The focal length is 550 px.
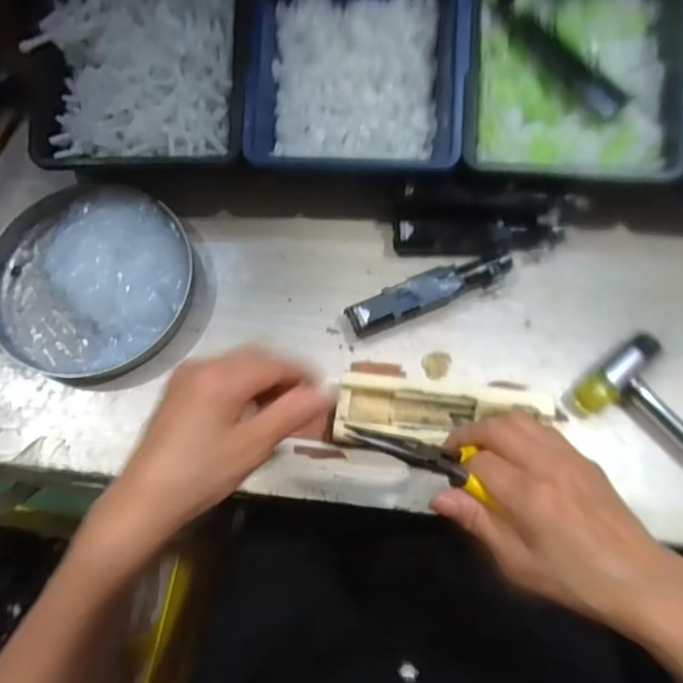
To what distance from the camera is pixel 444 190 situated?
388 millimetres

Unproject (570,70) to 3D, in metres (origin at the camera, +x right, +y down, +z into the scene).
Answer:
(0.165, -0.193, 0.412)

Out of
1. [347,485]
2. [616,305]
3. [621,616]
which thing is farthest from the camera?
[616,305]

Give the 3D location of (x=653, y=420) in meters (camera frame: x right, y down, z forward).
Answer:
(0.205, 0.053, 0.357)

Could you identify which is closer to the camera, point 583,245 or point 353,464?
point 353,464

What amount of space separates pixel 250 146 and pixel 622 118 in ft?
0.840

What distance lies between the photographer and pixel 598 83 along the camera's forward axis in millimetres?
406

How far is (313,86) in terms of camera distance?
0.429 meters

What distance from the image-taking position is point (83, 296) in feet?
1.294

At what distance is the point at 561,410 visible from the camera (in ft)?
1.220

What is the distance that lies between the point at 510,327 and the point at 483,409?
0.231 feet

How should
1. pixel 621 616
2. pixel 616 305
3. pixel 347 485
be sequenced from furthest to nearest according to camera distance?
pixel 616 305
pixel 347 485
pixel 621 616

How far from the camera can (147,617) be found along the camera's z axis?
0.631m

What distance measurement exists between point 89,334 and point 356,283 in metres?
0.193

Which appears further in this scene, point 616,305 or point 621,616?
point 616,305

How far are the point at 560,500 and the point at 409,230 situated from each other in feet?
0.722

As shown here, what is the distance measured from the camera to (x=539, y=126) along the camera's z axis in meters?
0.404

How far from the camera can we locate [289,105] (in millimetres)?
424

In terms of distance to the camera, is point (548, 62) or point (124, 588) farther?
point (548, 62)

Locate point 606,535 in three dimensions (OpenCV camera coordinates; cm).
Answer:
(12.1, 8.9, 24.4)

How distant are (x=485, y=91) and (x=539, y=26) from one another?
60 mm

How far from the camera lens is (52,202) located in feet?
1.407

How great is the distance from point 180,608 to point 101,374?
0.487m
